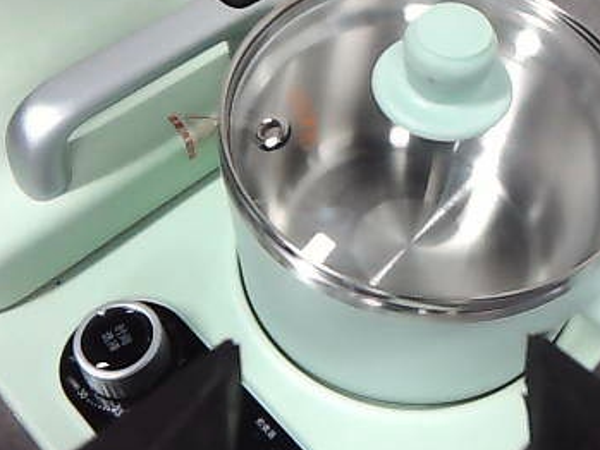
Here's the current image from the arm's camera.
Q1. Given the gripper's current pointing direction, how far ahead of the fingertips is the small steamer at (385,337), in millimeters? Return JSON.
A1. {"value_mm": 119}

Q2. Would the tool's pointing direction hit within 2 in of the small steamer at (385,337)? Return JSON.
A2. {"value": false}

